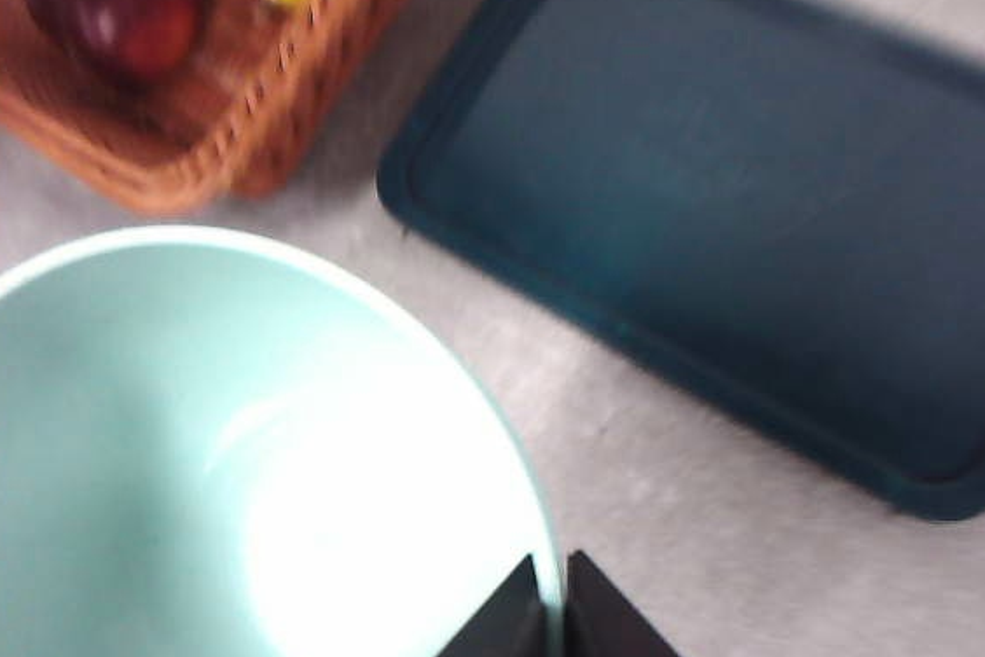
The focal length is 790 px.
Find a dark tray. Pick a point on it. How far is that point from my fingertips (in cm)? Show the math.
Where the fingertips would meet: pixel (558, 580), depth ≈ 12.3 cm
Dark tray: pixel (823, 219), depth ≈ 29.0 cm
Ahead = object depth - fingertip depth = 29.0 - 12.3 = 16.7 cm
Right of the fingertips ≈ 9.9 cm
Down from the fingertips ≈ -9.3 cm
Total distance = √(ahead² + right² + down²) = √(16.7² + 9.9² + (-9.3)²) = 21.5 cm
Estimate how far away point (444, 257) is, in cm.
32.2
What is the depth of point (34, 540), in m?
0.148
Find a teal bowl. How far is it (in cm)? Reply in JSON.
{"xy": [255, 497], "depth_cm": 16.6}
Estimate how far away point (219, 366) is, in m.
0.151
